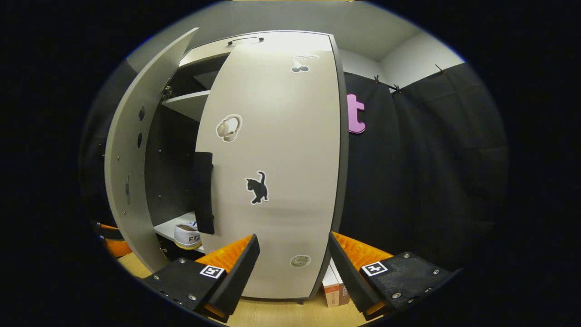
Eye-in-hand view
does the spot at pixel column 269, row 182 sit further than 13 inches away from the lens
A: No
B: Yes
A
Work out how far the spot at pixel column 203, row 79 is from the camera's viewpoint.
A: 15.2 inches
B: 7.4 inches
A
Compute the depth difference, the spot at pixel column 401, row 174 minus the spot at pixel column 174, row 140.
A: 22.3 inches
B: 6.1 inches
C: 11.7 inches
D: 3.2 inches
C
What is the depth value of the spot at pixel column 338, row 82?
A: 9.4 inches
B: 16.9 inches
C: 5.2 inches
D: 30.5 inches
A
